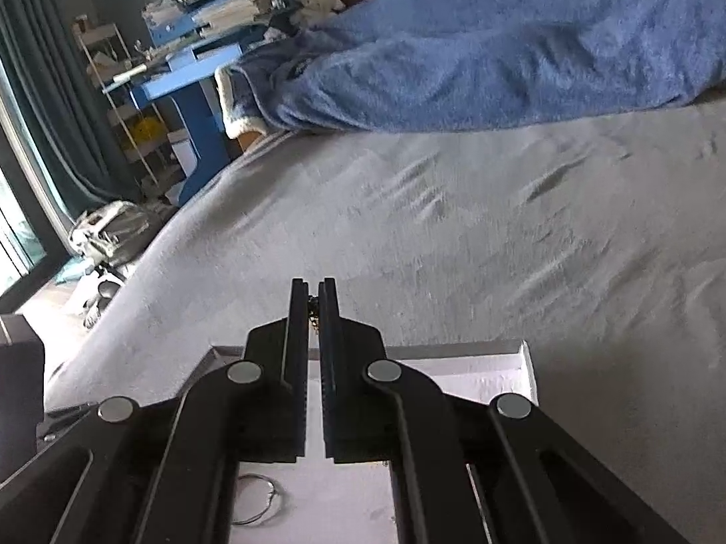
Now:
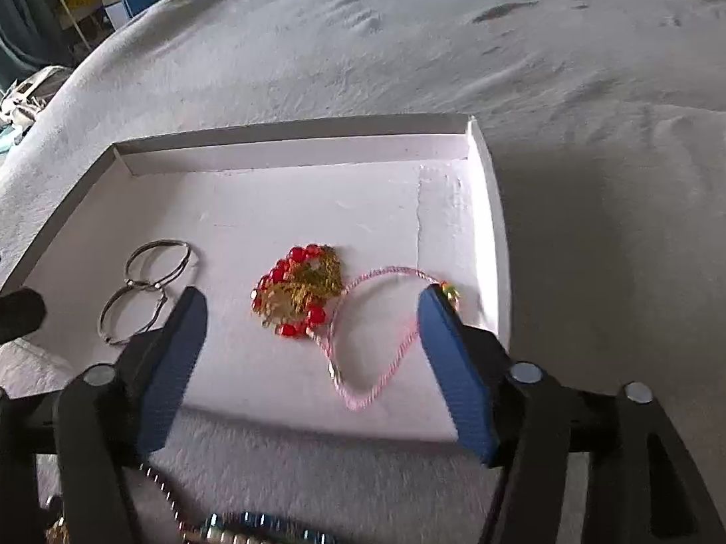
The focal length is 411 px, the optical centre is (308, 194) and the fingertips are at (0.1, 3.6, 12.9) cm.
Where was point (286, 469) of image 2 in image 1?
out of view
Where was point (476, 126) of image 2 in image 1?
[527, 348]
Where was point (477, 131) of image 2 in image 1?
[527, 352]
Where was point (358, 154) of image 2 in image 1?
[428, 371]
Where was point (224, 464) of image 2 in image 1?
out of view
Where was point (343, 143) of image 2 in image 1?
[416, 363]
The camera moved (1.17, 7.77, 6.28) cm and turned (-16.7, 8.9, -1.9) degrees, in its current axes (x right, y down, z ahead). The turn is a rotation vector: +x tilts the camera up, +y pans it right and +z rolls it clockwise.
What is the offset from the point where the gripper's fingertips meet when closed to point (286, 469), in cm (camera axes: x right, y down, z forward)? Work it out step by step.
In image 1: out of view, so can't triangulate
Depth by eye ≈ 14.6 cm
Right of the camera ≈ -0.9 cm
Down from the camera ≈ 11.7 cm
Offset = (right, down, depth) − fingertips = (-0.9, 11.7, 14.6) − (0.1, 3.6, 12.9) = (-1.0, 8.1, 1.7) cm
Between the fingers? no
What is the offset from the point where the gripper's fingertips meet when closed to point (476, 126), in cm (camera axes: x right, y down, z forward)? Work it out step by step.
In image 1: (527, 348)
Lens distortion: too large to triangulate
Depth by eye ≈ 22.6 cm
Right of the camera ≈ 9.9 cm
Down from the camera ≈ -4.0 cm
Offset = (right, down, depth) − fingertips = (9.9, -4.0, 22.6) − (0.1, 3.6, 12.9) = (9.8, -7.6, 9.7) cm
Between the fingers? no
